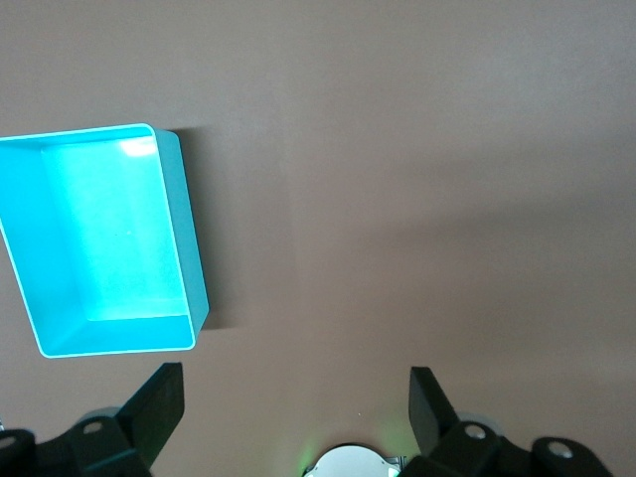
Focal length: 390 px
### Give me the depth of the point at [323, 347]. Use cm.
67.1

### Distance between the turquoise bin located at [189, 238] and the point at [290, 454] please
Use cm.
46.1

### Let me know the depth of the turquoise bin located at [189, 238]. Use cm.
58.3

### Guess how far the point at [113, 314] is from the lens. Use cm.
66.6

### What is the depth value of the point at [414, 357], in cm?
67.1

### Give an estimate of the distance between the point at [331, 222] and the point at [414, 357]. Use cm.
28.1

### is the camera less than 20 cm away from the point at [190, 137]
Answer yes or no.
no

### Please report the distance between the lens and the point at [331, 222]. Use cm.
61.2

